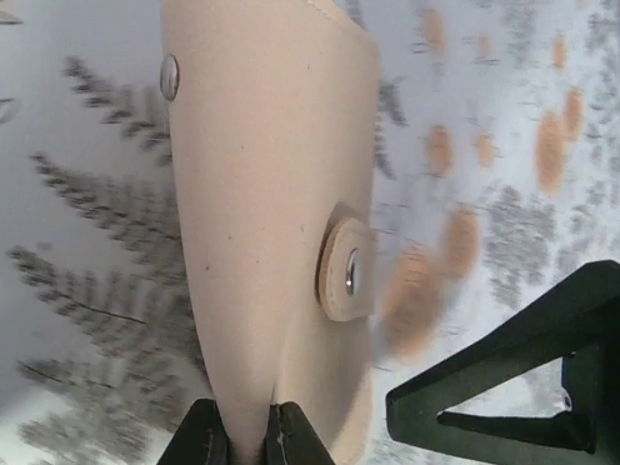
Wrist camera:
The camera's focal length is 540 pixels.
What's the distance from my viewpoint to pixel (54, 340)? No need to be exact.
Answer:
Pixel (54, 340) appears at a camera distance of 4 inches.
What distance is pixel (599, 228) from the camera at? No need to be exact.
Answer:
Pixel (599, 228) lies at roughly 15 inches from the camera.
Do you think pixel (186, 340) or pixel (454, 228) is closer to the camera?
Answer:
Of pixel (186, 340) and pixel (454, 228), the camera is closer to pixel (186, 340).
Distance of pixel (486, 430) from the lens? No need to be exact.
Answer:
In camera coordinates, pixel (486, 430) has a depth of 7 inches.
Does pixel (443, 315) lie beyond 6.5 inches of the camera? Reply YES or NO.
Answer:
YES
